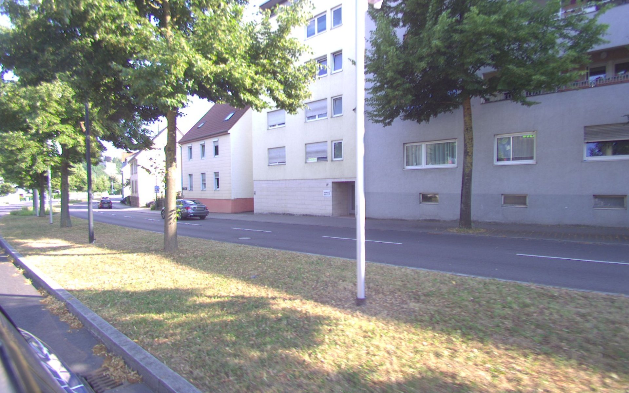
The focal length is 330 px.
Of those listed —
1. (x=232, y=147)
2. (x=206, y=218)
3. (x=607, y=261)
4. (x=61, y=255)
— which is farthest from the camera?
(x=232, y=147)

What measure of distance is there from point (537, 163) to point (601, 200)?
2.48 meters

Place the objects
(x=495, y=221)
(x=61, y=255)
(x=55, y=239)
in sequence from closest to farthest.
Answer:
1. (x=61, y=255)
2. (x=55, y=239)
3. (x=495, y=221)

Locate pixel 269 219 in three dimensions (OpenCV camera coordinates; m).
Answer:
(-2.74, 1.55, 22.02)

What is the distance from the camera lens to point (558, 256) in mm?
7558

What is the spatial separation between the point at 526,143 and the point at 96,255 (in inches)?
632

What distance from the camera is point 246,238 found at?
40.5ft

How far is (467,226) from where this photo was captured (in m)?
13.0

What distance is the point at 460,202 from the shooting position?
608 inches

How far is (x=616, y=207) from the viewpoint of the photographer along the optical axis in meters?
12.1

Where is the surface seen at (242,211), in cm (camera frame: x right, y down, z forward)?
(-583, 136, 2840)

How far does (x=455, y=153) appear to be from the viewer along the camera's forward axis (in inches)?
627

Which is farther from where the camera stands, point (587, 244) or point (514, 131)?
point (514, 131)

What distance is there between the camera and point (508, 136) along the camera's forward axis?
14.3 metres

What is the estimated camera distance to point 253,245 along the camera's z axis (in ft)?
33.0

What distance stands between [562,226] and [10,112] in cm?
2295

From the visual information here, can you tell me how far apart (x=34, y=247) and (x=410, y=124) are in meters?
16.2

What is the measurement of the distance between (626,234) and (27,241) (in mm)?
20133

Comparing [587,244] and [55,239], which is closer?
[587,244]

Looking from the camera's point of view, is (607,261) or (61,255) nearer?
(607,261)

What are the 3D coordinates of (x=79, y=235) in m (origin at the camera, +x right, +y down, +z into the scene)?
(-9.16, 1.57, 12.98)

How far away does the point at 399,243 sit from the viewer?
34.2ft

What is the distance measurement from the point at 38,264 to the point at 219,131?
22.4 meters
